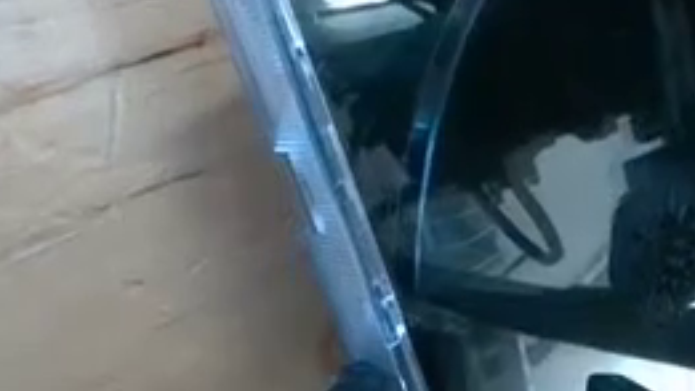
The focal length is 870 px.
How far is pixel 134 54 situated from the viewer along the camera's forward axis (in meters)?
0.115

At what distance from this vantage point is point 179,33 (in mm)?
119

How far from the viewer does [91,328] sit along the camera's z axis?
0.113 m

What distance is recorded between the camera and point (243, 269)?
0.127m

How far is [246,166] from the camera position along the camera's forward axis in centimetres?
12.6

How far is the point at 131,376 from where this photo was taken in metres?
0.117

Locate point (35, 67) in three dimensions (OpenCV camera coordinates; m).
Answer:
(-0.036, -0.015, 0.107)

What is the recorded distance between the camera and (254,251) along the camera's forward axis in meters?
0.128

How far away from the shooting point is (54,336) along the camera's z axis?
0.110m

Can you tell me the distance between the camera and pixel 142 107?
116 mm

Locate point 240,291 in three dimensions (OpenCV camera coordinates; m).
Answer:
(-0.015, 0.014, 0.127)
